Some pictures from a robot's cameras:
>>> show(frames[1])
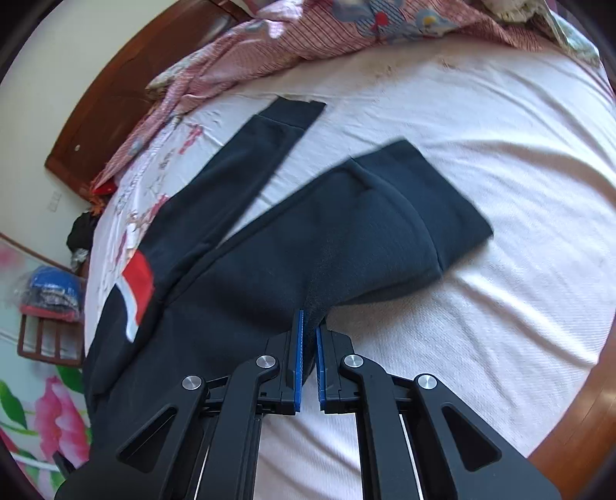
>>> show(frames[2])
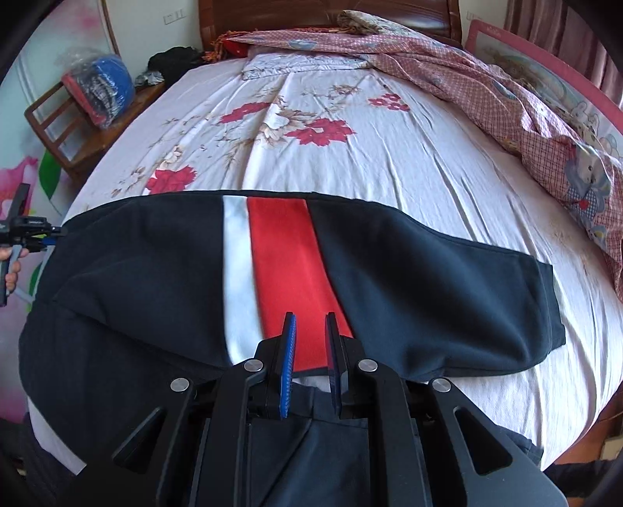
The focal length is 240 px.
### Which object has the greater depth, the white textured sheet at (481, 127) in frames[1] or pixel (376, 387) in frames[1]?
The white textured sheet at (481, 127) in frames[1], by depth.

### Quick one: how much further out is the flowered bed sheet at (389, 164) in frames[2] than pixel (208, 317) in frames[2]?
The flowered bed sheet at (389, 164) in frames[2] is 4.8 inches farther back.

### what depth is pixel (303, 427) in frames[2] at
That's 6.3 inches.

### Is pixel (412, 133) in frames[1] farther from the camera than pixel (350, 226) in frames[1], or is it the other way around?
Probably pixel (412, 133) in frames[1].

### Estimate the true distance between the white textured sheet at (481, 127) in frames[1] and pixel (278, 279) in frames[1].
Approximately 8.7 inches.

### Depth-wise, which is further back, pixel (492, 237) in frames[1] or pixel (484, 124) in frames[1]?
Pixel (484, 124) in frames[1] is further away.

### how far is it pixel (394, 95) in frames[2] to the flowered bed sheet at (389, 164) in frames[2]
It comes to 12.6 inches.

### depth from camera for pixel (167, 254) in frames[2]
The depth is 10.1 inches.

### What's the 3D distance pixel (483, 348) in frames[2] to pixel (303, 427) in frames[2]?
I'd say 7.5 inches.

